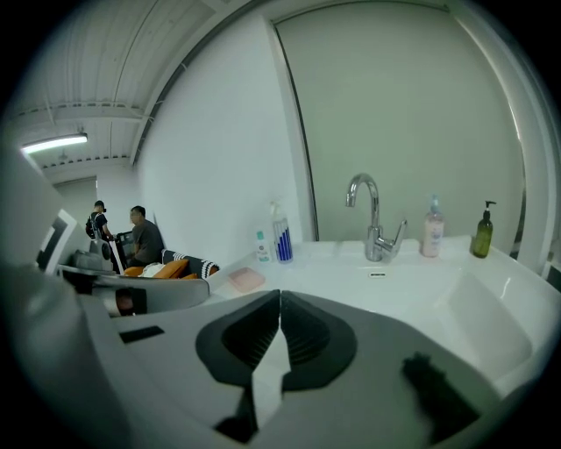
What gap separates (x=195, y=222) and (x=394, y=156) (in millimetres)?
1299

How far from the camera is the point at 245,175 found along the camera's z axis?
59.9 cm

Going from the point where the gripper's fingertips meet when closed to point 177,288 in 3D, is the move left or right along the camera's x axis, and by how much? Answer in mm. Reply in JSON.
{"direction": "left", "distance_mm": 93}

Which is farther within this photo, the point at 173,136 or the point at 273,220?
the point at 173,136

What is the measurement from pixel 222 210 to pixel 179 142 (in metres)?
0.892

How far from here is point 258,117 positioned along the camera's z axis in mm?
506

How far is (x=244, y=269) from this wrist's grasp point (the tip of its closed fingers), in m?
0.376

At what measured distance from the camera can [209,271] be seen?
85.2 centimetres

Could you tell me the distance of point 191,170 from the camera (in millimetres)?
837

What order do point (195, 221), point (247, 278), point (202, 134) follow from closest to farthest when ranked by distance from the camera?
point (247, 278)
point (202, 134)
point (195, 221)

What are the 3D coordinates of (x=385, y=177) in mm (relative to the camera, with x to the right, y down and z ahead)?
(453, -207, 474)

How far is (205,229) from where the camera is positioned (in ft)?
2.811

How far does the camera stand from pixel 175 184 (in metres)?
1.009

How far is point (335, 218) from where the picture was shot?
611mm

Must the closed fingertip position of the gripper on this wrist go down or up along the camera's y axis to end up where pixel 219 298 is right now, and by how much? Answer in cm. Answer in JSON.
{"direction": "down", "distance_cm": 14.6}

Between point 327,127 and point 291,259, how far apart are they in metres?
0.633

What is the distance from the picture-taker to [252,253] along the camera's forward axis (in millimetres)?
574

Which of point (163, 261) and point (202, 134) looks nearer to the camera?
point (202, 134)

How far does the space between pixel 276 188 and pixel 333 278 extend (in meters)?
0.401

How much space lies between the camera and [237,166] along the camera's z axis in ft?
2.011

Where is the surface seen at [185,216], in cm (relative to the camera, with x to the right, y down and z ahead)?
(-83.5, -7.3, 98.9)

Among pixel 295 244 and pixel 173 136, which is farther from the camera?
pixel 173 136

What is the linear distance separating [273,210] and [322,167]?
35.4 centimetres

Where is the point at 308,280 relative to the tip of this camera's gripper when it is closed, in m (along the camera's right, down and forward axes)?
(0.086, 0.110, 0.259)

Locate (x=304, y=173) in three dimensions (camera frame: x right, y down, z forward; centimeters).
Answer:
(10.7, -24.5, 59.9)

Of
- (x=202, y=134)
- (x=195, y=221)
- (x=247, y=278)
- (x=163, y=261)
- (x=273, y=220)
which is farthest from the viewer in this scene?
(x=163, y=261)

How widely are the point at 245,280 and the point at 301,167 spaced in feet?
1.683
